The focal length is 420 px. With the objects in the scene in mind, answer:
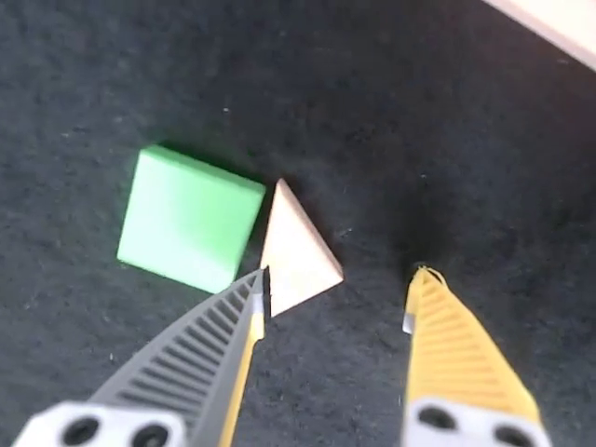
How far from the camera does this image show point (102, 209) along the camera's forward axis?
0.416 feet

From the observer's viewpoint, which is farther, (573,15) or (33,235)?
(33,235)

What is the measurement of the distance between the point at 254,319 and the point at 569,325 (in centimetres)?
9.9

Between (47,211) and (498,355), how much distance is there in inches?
4.99

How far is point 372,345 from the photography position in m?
0.139

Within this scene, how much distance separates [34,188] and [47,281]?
0.032m

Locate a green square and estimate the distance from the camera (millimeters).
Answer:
(188, 219), 119 millimeters

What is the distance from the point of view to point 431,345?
0.310 ft

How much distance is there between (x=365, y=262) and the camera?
5.03 inches

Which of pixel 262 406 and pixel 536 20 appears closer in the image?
pixel 536 20

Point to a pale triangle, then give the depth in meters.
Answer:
(297, 252), 0.123 meters

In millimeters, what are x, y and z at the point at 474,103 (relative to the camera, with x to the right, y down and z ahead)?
(48, -29, 109)

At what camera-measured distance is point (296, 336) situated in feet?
0.457

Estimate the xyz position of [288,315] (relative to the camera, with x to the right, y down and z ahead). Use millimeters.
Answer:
(0, 31, 136)

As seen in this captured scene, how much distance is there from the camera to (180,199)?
11.7 cm

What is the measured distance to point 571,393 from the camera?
0.466 ft

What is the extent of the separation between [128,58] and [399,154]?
2.99 inches

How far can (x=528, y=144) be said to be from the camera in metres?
0.112
